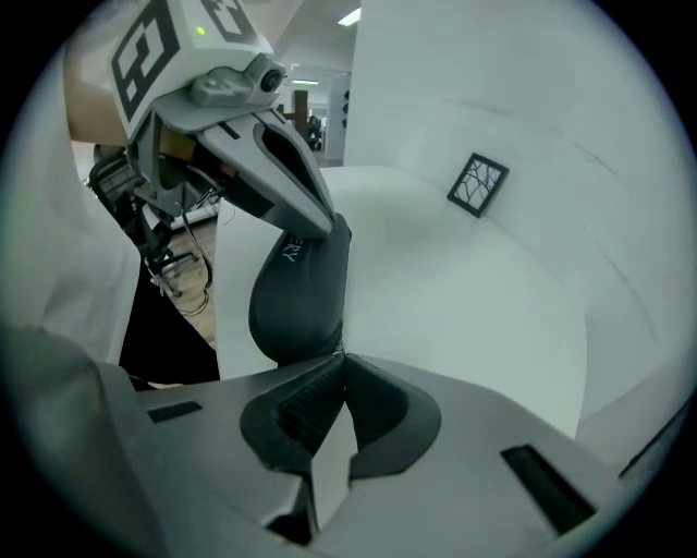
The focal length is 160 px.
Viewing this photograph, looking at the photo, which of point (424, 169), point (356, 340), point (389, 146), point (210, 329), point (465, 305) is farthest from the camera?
point (210, 329)

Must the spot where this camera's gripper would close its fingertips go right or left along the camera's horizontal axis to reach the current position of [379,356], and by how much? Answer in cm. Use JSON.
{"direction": "right", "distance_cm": 3.3}

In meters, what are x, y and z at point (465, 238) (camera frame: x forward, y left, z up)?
(0.275, -0.226, 0.072)

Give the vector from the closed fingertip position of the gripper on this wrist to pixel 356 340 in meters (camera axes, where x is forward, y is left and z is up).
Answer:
(0.033, -0.014, -0.005)

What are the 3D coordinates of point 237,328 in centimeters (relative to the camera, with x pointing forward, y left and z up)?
(12.8, 9.9, -4.8)

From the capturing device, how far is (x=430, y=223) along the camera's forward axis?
0.292 metres

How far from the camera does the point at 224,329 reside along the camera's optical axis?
0.124 m

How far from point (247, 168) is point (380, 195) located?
1.115 ft

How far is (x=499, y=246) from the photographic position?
27.3cm

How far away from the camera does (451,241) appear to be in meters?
0.260

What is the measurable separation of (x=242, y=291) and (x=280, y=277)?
0.070m

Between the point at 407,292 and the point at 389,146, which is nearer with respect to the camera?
the point at 407,292

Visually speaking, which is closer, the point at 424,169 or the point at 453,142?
the point at 453,142

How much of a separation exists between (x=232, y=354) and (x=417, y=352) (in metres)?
0.161

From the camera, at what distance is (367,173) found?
0.473 m

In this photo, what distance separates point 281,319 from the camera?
0.359 feet

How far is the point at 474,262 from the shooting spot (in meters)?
0.229

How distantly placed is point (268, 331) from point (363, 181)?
1.437 feet

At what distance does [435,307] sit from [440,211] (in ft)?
0.898

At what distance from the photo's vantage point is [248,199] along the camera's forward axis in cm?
8.3

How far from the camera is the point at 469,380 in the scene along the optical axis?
11.5cm

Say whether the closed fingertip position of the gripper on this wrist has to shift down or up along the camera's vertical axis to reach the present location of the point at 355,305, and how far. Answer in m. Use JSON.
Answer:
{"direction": "up", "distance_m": 0.022}

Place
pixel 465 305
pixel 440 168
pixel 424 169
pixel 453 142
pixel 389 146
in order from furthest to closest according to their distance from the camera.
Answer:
pixel 389 146 → pixel 424 169 → pixel 440 168 → pixel 453 142 → pixel 465 305

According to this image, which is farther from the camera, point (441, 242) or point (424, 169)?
point (424, 169)

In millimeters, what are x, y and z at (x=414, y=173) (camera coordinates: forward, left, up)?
(521, -240, 370)

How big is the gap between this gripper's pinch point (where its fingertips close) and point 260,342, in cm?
5.7

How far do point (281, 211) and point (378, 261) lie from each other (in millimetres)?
142
